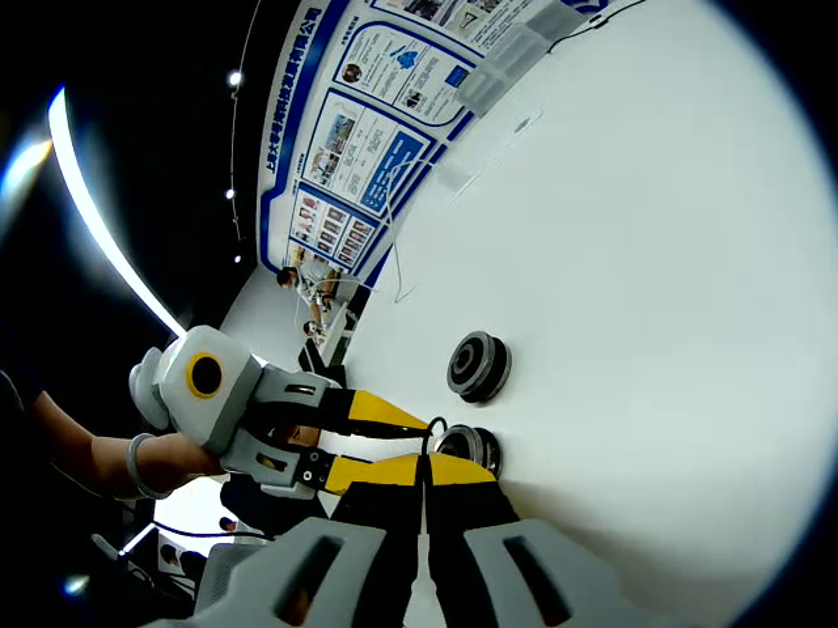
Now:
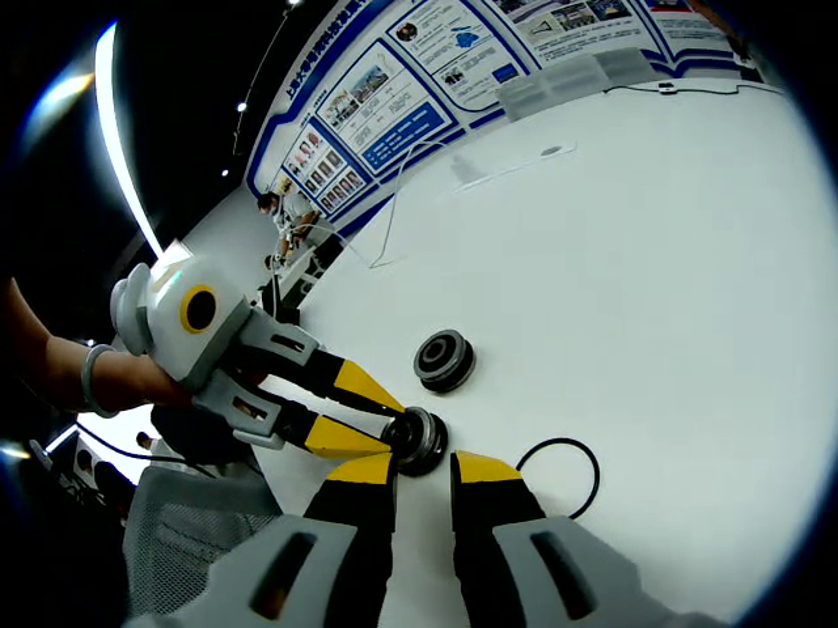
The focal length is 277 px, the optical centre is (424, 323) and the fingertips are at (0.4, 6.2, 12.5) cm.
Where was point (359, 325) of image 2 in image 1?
[395, 360]
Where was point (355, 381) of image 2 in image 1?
[370, 409]
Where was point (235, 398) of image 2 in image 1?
[257, 454]
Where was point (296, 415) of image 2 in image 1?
[314, 460]
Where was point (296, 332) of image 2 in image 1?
[308, 378]
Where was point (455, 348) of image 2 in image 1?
[483, 349]
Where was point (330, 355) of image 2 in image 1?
[341, 389]
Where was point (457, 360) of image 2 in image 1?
[488, 361]
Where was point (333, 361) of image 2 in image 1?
[344, 395]
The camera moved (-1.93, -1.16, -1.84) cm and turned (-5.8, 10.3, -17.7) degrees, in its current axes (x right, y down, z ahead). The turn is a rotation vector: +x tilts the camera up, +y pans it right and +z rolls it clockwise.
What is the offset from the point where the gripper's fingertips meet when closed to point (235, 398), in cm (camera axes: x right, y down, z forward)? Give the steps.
Match in image 1: (257, 454)
Lens distortion: too large to triangulate
Depth ≈ 13.6 cm
Right of the camera ≈ -11.5 cm
Down from the camera ≈ 4.6 cm
Offset = (right, down, depth) - fingertips = (-11.5, 4.6, 13.6) - (0.4, 6.2, 12.5) = (-11.9, -1.6, 1.1) cm
Between the fingers? no
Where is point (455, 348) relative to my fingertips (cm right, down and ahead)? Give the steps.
Match in image 1: (483, 349)
Lens distortion: small
Corrected for the turn = (483, 349) rotated by (5.8, -10.3, 17.7) degrees = (427, 330)
Shift in x = 427 - 455 = -28 px
Pixels from centre = 427 - 424 = 3 px
Depth = (focal length · move right - pixels from centre · move ahead) / shift = (277 · (-1.93) - 3 · (-1.84)) / (-28) = (-534.61 - (-5.52)) / (-28) = -529.09 / (-28) = 18.9 cm
Right of the camera = (x - centre x) · depth / focal length = (455 - 424) · 18.9 / 277 = 2.1 cm
Down from the camera = (y - centre y) · depth / focal length = (348 - 323) · 18.9 / 277 = 1.7 cm
Offset = (right, down, depth) - fingertips = (2.1, 1.7, 18.9) - (0.4, 6.2, 12.5) = (1.7, -4.5, 6.4) cm
Between the fingers? no
